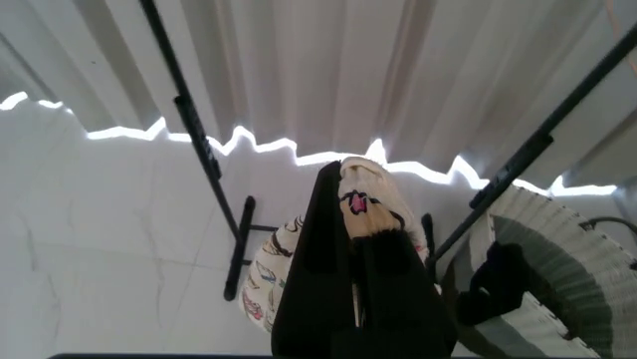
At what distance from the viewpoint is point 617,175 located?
3.971 ft

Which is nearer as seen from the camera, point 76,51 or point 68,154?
point 76,51

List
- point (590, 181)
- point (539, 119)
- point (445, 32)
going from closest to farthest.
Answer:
point (445, 32), point (539, 119), point (590, 181)

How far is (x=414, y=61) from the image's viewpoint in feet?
3.099

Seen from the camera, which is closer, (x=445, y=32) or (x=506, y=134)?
(x=445, y=32)

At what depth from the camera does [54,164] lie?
1.342 m

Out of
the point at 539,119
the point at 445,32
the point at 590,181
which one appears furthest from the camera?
the point at 590,181

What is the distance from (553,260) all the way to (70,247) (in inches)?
64.63

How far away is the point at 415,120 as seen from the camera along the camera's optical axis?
1.103 m

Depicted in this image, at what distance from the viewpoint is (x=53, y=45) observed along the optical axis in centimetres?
106.6

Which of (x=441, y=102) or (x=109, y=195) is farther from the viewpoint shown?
(x=109, y=195)

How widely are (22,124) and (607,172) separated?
2.418 meters

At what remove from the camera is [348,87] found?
3.368ft

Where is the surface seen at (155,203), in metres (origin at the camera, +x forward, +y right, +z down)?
(1.285, -0.648, 0.091)

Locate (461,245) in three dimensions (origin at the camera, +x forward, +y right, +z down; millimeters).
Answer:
(1006, 447, 202)

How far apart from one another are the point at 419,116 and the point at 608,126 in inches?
22.84

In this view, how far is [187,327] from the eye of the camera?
105.4 centimetres

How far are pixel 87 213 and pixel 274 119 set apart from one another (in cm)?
81.8

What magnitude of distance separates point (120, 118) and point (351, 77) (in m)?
0.977

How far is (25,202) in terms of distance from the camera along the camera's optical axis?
1.240 metres

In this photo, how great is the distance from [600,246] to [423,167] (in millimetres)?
616

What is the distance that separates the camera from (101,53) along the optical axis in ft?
3.464

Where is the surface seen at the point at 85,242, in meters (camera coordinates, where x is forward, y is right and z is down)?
(1.175, -0.857, 0.227)
